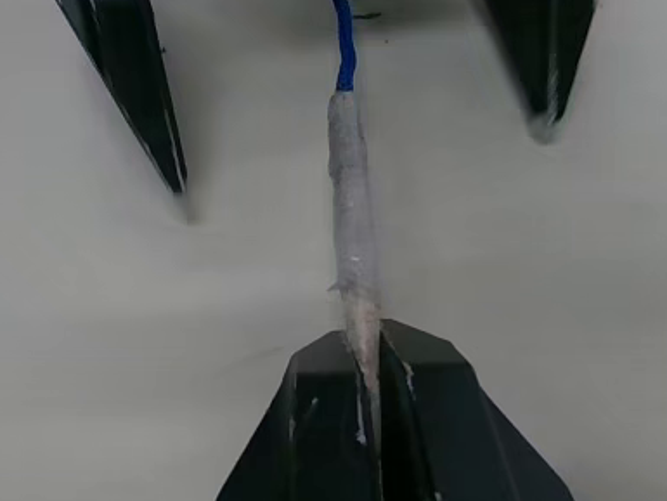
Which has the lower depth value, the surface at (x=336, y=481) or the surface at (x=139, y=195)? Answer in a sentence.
The surface at (x=336, y=481) is in front.
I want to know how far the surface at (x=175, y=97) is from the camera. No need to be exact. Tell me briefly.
Looks like 5 in.
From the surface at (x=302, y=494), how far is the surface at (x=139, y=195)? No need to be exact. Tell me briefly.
Approximately 3 in.
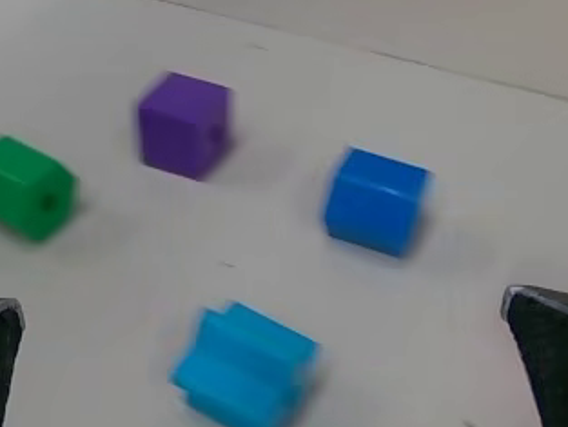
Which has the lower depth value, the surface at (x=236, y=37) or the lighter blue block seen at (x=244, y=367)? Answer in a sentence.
The lighter blue block seen at (x=244, y=367) is in front.
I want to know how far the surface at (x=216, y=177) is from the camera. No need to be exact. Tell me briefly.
Looks like 11 in.
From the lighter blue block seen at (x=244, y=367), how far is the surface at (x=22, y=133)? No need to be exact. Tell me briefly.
Approximately 7 in.
